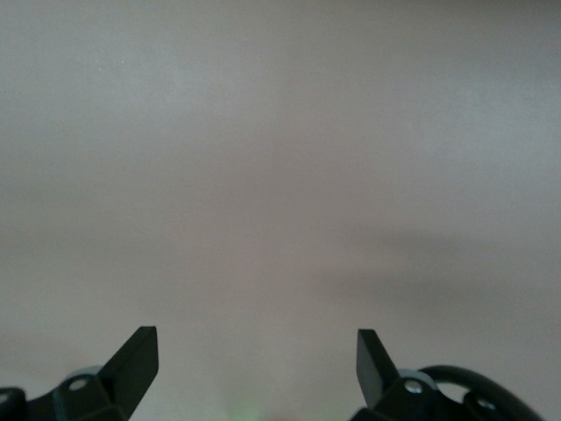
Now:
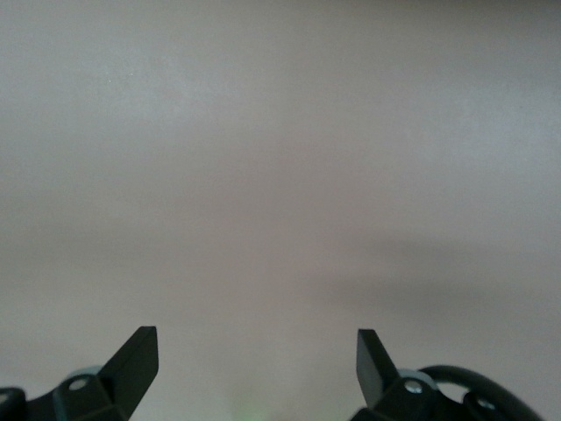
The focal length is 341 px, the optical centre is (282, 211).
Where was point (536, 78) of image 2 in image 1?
[542, 69]
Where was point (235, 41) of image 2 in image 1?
[230, 28]
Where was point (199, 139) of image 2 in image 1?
[193, 130]
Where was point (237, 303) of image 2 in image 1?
[231, 300]
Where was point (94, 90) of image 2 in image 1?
[83, 78]
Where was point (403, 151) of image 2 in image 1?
[404, 144]
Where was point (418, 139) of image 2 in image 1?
[419, 132]
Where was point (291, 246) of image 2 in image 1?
[287, 241]
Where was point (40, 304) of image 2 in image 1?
[30, 299]
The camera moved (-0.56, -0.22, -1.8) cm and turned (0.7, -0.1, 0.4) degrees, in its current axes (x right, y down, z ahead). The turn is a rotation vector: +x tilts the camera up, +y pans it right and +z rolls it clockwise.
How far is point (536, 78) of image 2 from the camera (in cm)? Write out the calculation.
Same point in image 1: (542, 69)
Lens distortion: small
With the camera's turn undone = (542, 69) rotated by (-0.7, 0.1, -0.4) degrees = (541, 72)
Disparity in y = 72 - 78 = -6 px, too small to triangulate
Estimated depth ~ 53.8 cm
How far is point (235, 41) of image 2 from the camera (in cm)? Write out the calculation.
Same point in image 1: (230, 28)
Lens distortion: small
With the camera's turn undone = (230, 28) rotated by (-0.7, 0.1, -0.4) degrees = (230, 34)
Disparity in y = 34 - 41 = -7 px, too small to triangulate
Estimated depth ~ 54.3 cm
